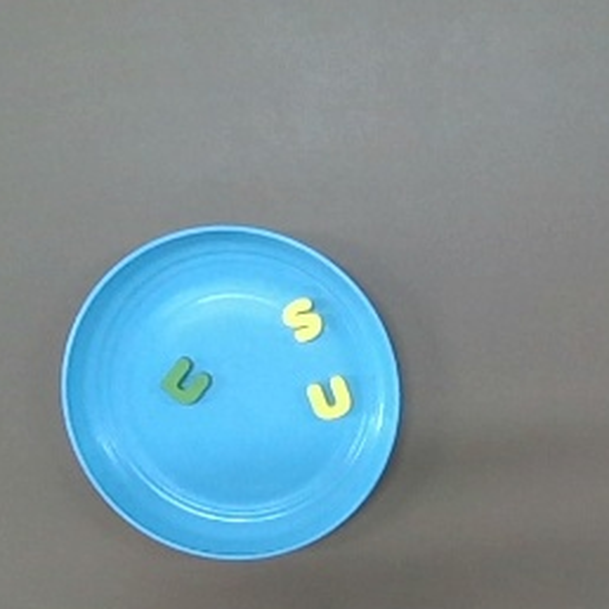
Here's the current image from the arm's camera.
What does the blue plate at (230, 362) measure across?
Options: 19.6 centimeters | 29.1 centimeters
19.6 centimeters
